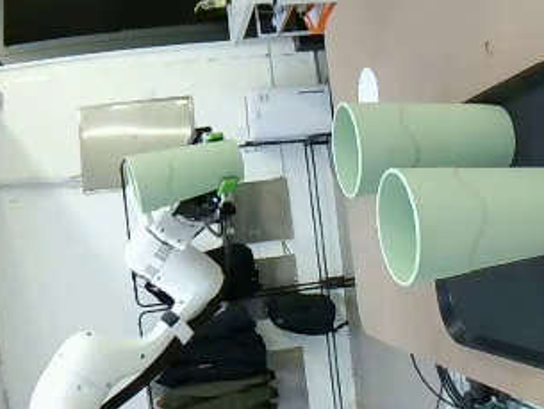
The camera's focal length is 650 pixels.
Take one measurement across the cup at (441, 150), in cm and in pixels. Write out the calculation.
Real size ≈ 17.2 cm
Edges: (332, 150), (512, 150)
Size in the image = 512 − 332 = 180 px
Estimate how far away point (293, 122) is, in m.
4.245
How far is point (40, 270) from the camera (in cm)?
401.2
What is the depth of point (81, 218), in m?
4.060
